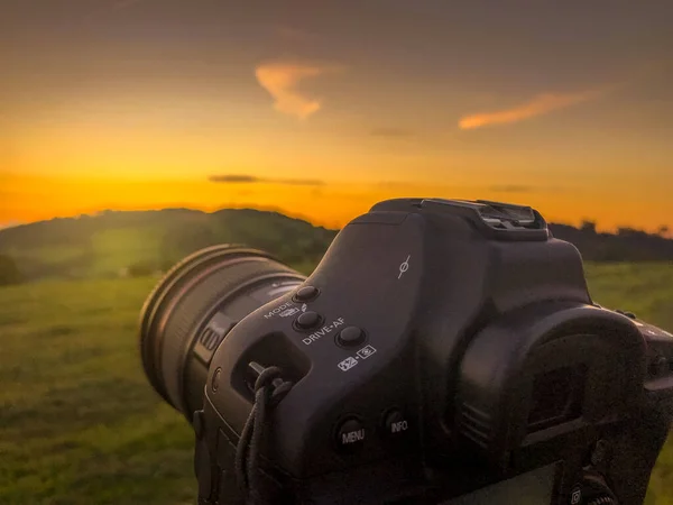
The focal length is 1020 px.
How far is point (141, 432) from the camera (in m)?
0.580
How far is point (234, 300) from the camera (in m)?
0.429
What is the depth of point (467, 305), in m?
0.317
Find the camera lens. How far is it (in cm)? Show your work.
Position in the image: (196, 310)
Opposite edges: (149, 379), (255, 249)
Size in pixels = sqrt((255 - 149)^2 + (379 - 249)^2) = 168 px
True size ≈ 7.3 cm
Distance = focal length * true size / size in pixels = 1020 * 7.3 / 168 = 44.3 cm
